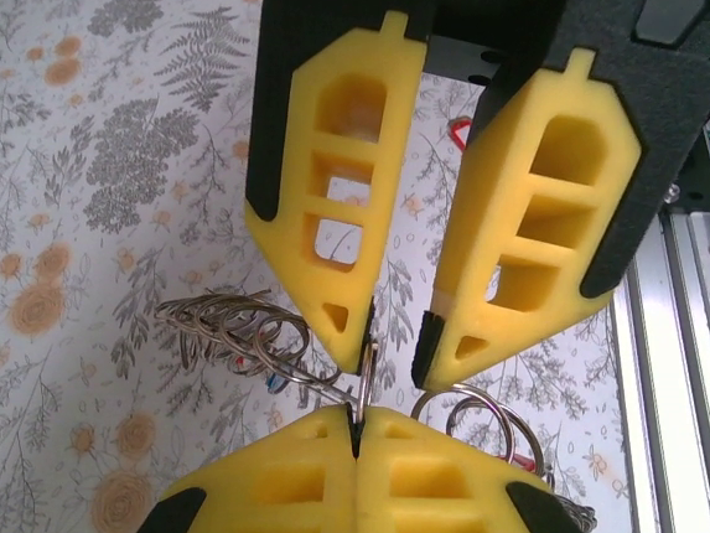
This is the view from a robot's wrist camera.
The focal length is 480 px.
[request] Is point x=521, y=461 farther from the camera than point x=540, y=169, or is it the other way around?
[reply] point x=521, y=461
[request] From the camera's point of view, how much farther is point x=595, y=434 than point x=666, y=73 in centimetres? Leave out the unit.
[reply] 23.0
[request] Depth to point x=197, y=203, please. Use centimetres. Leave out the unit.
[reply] 41.0
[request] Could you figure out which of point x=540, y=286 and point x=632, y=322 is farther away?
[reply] point x=632, y=322
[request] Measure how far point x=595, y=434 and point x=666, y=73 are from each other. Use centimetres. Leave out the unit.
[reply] 28.4
